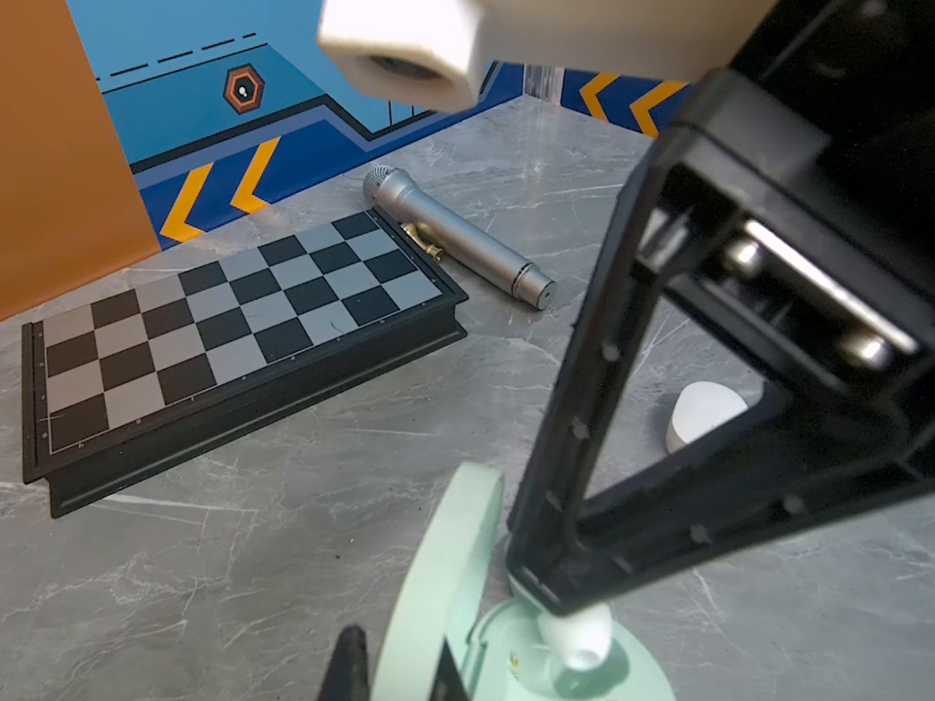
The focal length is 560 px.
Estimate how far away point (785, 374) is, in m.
0.09
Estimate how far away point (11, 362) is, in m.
0.47
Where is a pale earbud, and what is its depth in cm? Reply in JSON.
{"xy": [579, 640], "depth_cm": 10.6}
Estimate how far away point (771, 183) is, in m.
0.08
